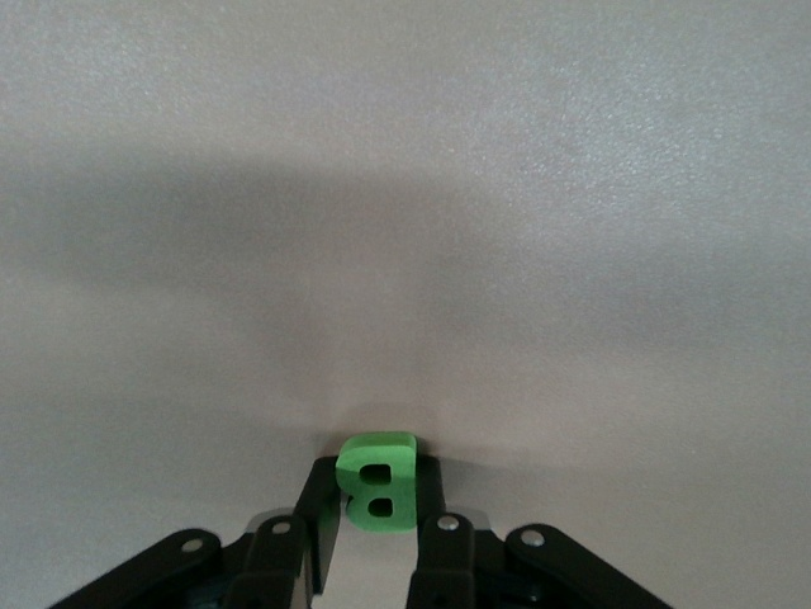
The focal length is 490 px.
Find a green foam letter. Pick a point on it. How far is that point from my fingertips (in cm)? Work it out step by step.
Where the fingertips would meet: pixel (376, 485), depth ≈ 16.4 cm
Green foam letter: pixel (375, 468), depth ≈ 15.3 cm
Forward = object depth - fingertip depth = 15.3 - 16.4 = -1.1 cm
Right of the fingertips ≈ 0.1 cm
Down from the fingertips ≈ -0.9 cm
Distance = √(forward² + right² + down²) = √((-1.1)² + 0.1² + (-0.9)²) = 1.4 cm
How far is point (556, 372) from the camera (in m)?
0.149
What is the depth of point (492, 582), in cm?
10.5
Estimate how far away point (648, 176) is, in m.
0.134
